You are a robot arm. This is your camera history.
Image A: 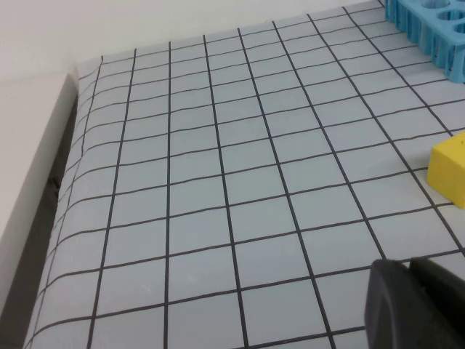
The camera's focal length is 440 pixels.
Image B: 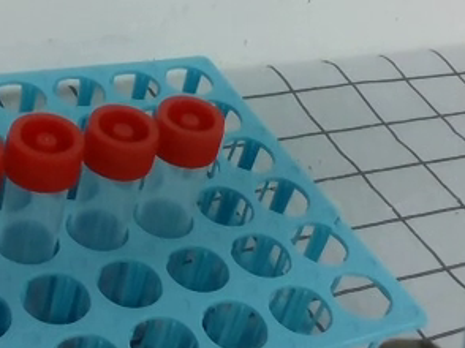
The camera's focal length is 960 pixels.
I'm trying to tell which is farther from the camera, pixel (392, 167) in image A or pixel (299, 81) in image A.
Pixel (299, 81) in image A

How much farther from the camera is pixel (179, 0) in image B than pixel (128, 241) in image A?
10.1 inches

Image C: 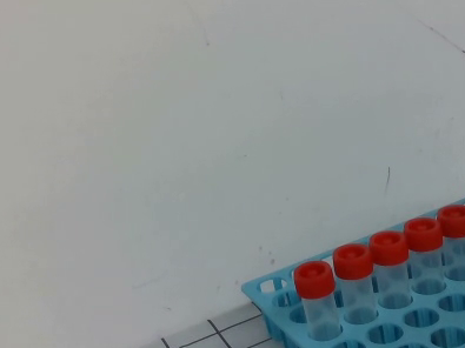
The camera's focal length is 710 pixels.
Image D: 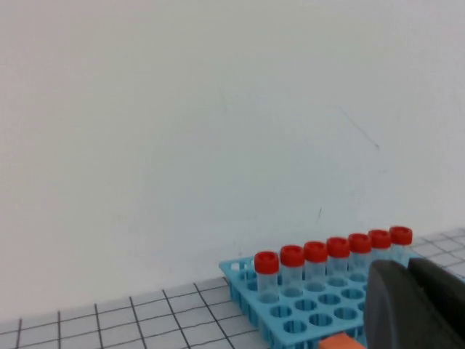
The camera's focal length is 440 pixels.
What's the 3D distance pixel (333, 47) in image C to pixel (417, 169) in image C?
About 6.9 inches

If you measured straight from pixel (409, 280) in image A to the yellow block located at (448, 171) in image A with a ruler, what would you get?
About 9.3 inches

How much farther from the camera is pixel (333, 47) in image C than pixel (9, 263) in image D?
4.4 inches

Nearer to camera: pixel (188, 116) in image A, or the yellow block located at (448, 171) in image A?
The yellow block located at (448, 171) in image A

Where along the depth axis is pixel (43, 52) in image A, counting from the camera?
About 23.7 inches

